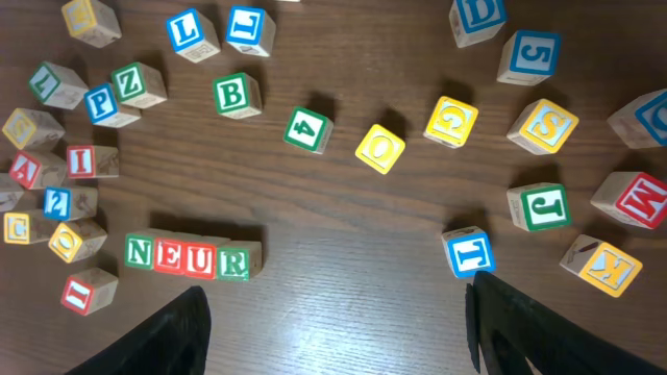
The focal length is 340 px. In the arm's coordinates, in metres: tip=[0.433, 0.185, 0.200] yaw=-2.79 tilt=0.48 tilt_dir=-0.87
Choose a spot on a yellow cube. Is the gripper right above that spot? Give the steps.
Yellow cube: pixel (380, 149)
Going straight down, the gripper lands at: (372, 229)
Offset right in the image ≈ 0.007 m
Offset up in the image ≈ 0.067 m
Image right, in the arm's axes = (cos(yaw), sin(yaw)) = (cos(-2.79), sin(-2.79)) = (-0.939, -0.344)
Image up, in the arm's axes = (-sin(yaw), cos(yaw)) = (0.344, -0.939)
Move = offset right · image right + offset up · image up = 0.007 · (-0.939, -0.344) + 0.067 · (0.344, -0.939) = (0.016, -0.065) m
Goal = tip + move = (0.433, 0.185) + (0.016, -0.065) = (0.449, 0.120) m
Distance to move = √(0.016² + (-0.065)²) = 0.067 m
Lined up (within 0.02 m)? 0.067 ≥ 0.02, so no
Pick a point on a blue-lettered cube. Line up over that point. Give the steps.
Blue-lettered cube: pixel (251, 29)
Going straight down, the gripper lands at: (372, 229)
Offset right in the image ≈ -0.098 m
Offset up in the image ≈ 0.167 m
Image right, in the arm's axes = (cos(yaw), sin(yaw)) = (cos(-2.79), sin(-2.79)) = (-0.939, -0.344)
Image up, in the arm's axes = (-sin(yaw), cos(yaw)) = (0.344, -0.939)
Move = offset right · image right + offset up · image up = -0.098 · (-0.939, -0.344) + 0.167 · (0.344, -0.939) = (0.149, -0.123) m
Goal = tip + move = (0.433, 0.185) + (0.149, -0.123) = (0.582, 0.062) m
Distance to move = √(0.149² + (-0.123)²) = 0.193 m
Lined up before the move (within 0.02 m)? 0.193 ≥ 0.02, so no
